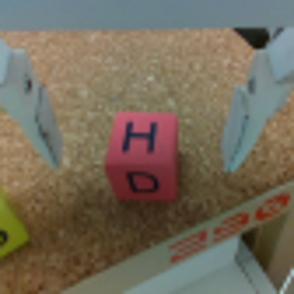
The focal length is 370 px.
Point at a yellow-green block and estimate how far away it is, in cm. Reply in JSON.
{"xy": [12, 232], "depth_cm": 18.7}
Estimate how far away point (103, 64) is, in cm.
29.0
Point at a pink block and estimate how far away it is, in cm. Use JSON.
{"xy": [141, 162], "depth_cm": 18.1}
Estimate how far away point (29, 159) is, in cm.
23.7
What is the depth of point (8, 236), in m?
0.187
